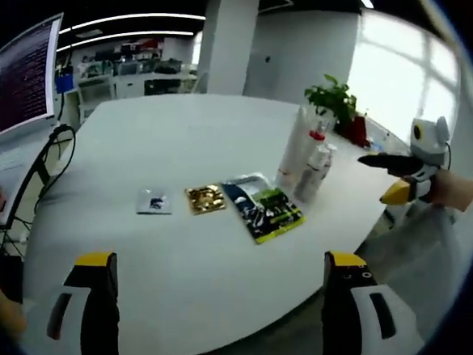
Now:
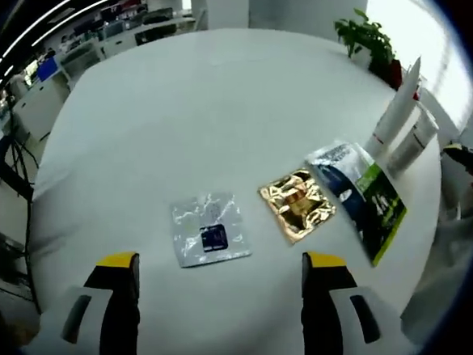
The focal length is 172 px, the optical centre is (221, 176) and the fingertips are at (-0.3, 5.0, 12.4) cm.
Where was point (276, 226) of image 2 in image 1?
[188, 206]
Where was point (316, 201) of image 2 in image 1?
[217, 200]
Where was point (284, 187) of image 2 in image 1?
[200, 191]
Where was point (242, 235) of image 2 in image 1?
[169, 206]
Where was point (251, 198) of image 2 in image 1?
[180, 192]
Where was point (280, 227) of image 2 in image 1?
[190, 206]
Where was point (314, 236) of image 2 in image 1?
[209, 214]
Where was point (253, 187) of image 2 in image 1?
[183, 188]
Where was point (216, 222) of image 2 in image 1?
[159, 197]
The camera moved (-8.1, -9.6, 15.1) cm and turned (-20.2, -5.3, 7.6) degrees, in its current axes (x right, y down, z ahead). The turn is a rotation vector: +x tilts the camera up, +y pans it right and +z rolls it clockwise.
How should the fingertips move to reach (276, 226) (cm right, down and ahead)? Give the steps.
In image 1: (188, 206)
Lens distortion: small
With the camera's turn undone = (188, 206) rotated by (20.2, 5.3, -7.6) degrees = (205, 148)
Disparity in y = 148 − 226 = -78 px
Pixels from centre = 148 − 176 = -28 px
Depth = (focal length × move down − pixels from centre × move ahead) ÷ disparity = (172 × (-9.6) − (-28) × 15.1) ÷ (-78) = (-1651.2 − (-422.8)) ÷ (-78) = -1228.4 ÷ (-78) = 15.7 cm
Right of the camera ≈ 5.5 cm
Down from the camera ≈ 4.9 cm
From the fingertips = (right, down, depth) − fingertips = (5.5, 4.9, 15.7) − (-0.3, 5.0, 12.4) = (5.8, -0.1, 3.3) cm
Between the fingers? no
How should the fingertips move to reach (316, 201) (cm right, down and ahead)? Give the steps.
In image 1: (217, 200)
Lens distortion: too large to triangulate
Estimated depth ≈ 15.9 cm
Right of the camera ≈ 10.0 cm
Down from the camera ≈ 2.6 cm
From the fingertips = (right, down, depth) − fingertips = (10.0, 2.6, 15.9) − (-0.3, 5.0, 12.4) = (10.3, -2.4, 3.5) cm
Between the fingers? no
